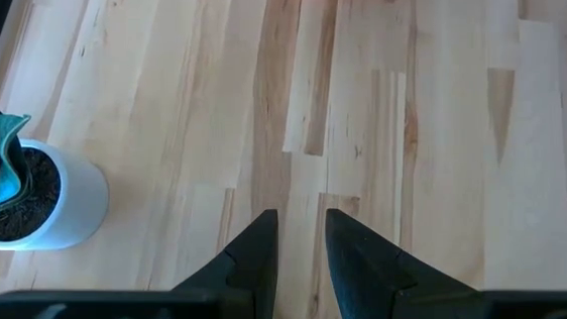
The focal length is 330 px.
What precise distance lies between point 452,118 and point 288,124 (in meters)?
0.187

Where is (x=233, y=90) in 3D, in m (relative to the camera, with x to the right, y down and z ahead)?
(-0.058, -0.080, 0.380)

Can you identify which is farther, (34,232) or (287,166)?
(287,166)

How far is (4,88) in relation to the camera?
1.234ft

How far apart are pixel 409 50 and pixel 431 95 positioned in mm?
61

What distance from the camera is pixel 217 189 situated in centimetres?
35.1

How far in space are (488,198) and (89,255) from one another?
0.429 m

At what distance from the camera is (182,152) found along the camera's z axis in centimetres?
36.1

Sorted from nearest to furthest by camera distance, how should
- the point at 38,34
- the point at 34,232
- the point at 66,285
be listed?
the point at 34,232
the point at 66,285
the point at 38,34

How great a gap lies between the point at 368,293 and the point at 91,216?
0.325m

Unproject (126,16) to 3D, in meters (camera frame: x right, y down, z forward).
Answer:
(-0.195, -0.177, 0.402)

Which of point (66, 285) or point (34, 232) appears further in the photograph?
point (66, 285)

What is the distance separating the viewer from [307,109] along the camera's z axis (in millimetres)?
375

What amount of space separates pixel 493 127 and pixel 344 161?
17.5 cm

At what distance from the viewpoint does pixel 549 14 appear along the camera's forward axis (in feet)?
1.346

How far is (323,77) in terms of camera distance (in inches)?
15.17

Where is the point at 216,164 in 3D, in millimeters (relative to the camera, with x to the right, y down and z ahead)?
(-74, 5, 358)

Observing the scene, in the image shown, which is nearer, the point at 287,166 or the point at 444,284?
the point at 444,284

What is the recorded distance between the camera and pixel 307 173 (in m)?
0.357

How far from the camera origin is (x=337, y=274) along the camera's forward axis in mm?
94

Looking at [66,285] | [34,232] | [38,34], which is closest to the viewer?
[34,232]

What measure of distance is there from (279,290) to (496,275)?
22.3 cm

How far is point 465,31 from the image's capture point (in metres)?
0.403
